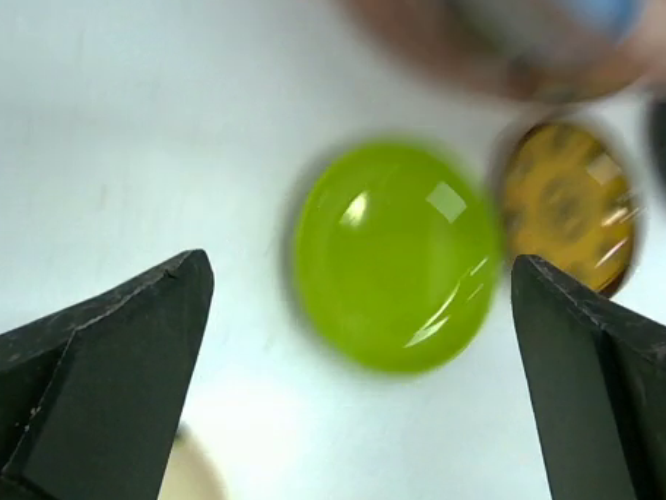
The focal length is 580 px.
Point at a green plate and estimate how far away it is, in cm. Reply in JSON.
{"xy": [397, 239], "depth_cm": 37.0}
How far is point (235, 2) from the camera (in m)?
0.336
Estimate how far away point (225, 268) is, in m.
0.320
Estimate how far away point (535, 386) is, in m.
0.126
